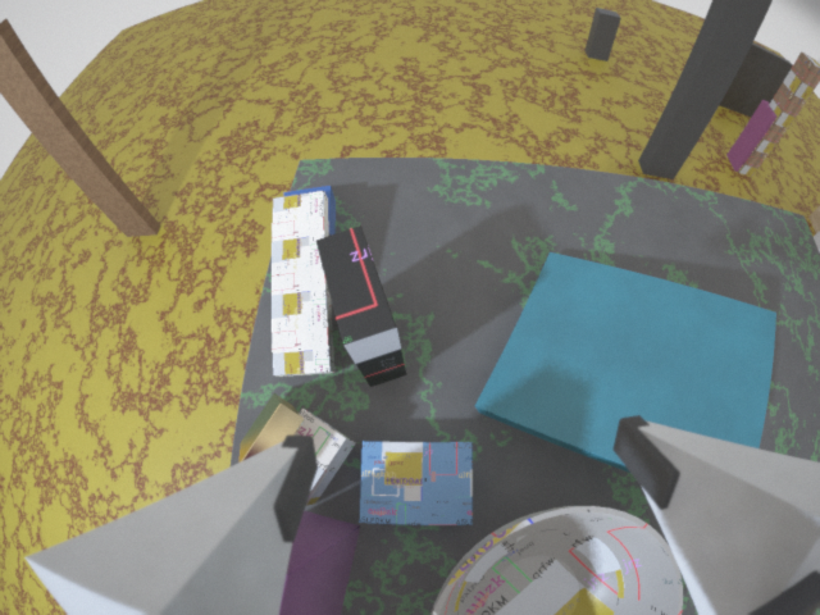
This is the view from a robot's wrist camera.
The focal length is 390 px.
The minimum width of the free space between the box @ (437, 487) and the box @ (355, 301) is 51 mm.
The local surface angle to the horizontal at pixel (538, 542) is 44 degrees.
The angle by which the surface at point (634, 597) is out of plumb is 28 degrees.
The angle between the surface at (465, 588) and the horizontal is 51 degrees.
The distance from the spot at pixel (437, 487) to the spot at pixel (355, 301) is 157 mm.
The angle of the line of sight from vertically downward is 25 degrees.
